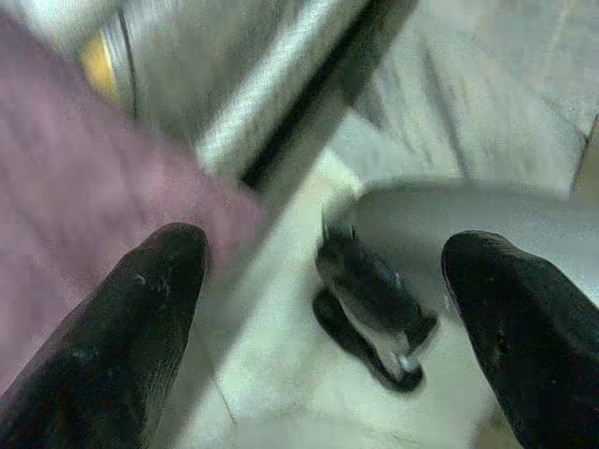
Prompt: How far apart, point to point, are pixel (580, 162) and pixel (504, 405) in centimetres?
Response: 83.6

Prompt: Quick one: how much further out is pixel (580, 162) than pixel (530, 334) in centimetres?
Response: 66.3

Prompt: Who's farther from the camera here, pixel (188, 393) or pixel (504, 405)?
Response: pixel (188, 393)

Prompt: what depth is pixel (473, 116) at
Use centimetres.
Response: 72.5

Prompt: What's the camera's distance to pixel (149, 343) in centimetres?
Response: 6.7

Prompt: Give the depth of pixel (469, 126) relative to the camera. Use centimetres.
Response: 71.7

Prompt: What distance separates pixel (473, 116) from pixel (149, 343) in centimetres?
Response: 78.1

